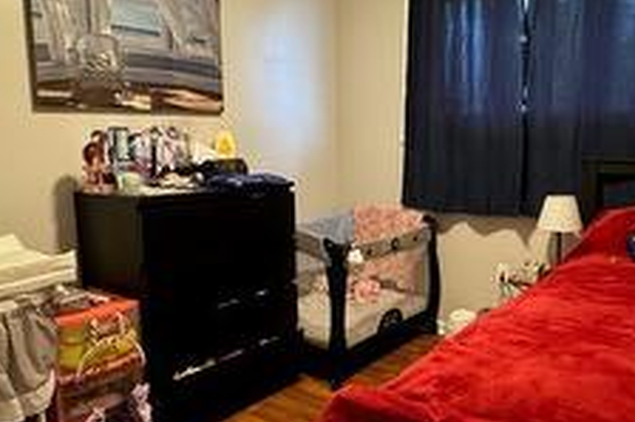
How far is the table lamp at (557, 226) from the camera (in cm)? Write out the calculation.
Endpoints: (547, 195), (559, 261)
Real span ~ 31.9 cm
Span in pixels = sqrt((559 - 547)**2 + (261 - 195)**2) = 67 px
Focal length ~ 570 px
Distance = focal length * real span / span in pixels = 570 * 31.9 / 67 = 271.4 cm
